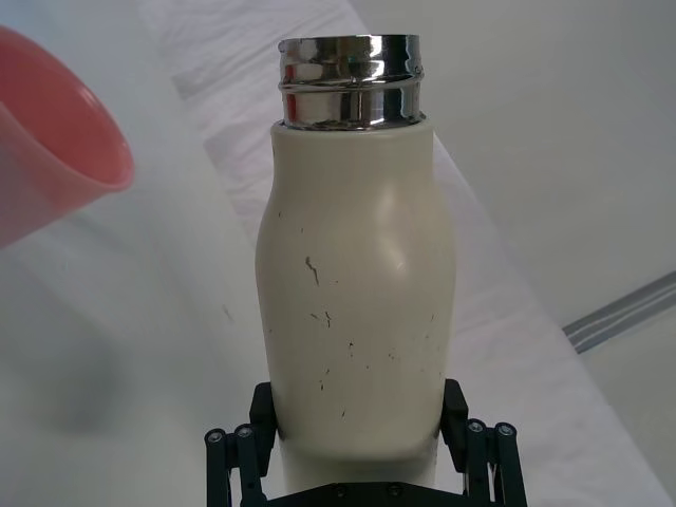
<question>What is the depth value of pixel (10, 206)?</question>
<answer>Close to 14.4 cm.</answer>
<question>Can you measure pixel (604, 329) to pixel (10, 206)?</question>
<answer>Roughly 83.4 cm in a straight line.</answer>
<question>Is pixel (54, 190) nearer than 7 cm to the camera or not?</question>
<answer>No.</answer>
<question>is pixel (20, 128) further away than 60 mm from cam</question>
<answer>Yes.</answer>
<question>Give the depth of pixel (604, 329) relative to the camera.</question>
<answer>It's 72.6 cm away.</answer>
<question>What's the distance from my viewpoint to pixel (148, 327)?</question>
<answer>I'd say 27.2 cm.</answer>
